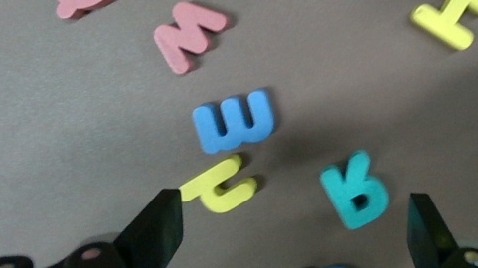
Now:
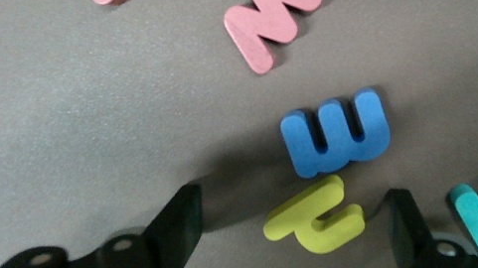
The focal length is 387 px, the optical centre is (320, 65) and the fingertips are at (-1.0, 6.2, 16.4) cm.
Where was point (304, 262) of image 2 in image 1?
[208, 219]
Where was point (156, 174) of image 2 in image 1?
[98, 149]
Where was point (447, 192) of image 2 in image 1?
[318, 169]
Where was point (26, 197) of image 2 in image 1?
out of view
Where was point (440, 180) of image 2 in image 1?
[313, 160]
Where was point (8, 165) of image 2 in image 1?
out of view
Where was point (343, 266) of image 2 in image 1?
[238, 224]
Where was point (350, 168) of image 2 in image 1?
[244, 147]
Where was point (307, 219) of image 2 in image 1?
[209, 186]
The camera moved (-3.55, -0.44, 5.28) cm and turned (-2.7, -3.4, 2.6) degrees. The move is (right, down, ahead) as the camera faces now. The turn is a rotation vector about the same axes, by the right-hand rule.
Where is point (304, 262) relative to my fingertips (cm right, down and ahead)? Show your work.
Same point in image 1: (208, 219)
Lens distortion: small
Without the rotation = (208, 219) rotated by (2.7, 3.4, -2.6) degrees = (241, 200)
Disparity in x = 241 − 304 = -63 px
Pixels from centre = 241 − 320 = -79 px
Depth = (focal length × move right − pixels from centre × move ahead) / disparity = (387 × (-3.55) − (-79) × 5.28) / (-63) = (-1373.85 − (-417.12)) / (-63) = -956.73 / (-63) = 15.2 cm
Right of the camera = (x − centre x) × depth / focal length = (304 − 320) × 15.2 / 387 = -0.6 cm
Down from the camera = (y − centre y) × depth / focal length = (262 − 65) × 15.2 / 387 = 7.7 cm
Offset = (right, down, depth) − fingertips = (-0.6, 7.7, 15.2) − (-1.0, 6.2, 16.4) = (0.4, 1.5, -1.2) cm
Between the fingers? maybe
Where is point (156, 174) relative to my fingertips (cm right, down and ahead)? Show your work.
Same point in image 1: (98, 149)
Lens distortion: small
Without the rotation = (98, 149) rotated by (2.7, 3.4, -2.6) degrees = (133, 137)
Disparity in y = 137 − 174 = -37 px
Pixels from centre = 137 − 65 = 72 px
Depth = (focal length × move down − pixels from centre × move ahead) / disparity = (387 × (-0.44) − 72 × 5.28) / (-37) = (-170.28 − 380.16) / (-37) = -550.44 / (-37) = 14.9 cm
Right of the camera = (x − centre x) × depth / focal length = (156 − 320) × 14.9 / 387 = -6.3 cm
Down from the camera = (y − centre y) × depth / focal length = (174 − 65) × 14.9 / 387 = 4.2 cm
Offset = (right, down, depth) − fingertips = (-6.3, 4.2, 14.9) − (-1.0, 6.2, 16.4) = (-5.3, -2.0, -1.5) cm
Between the fingers? no
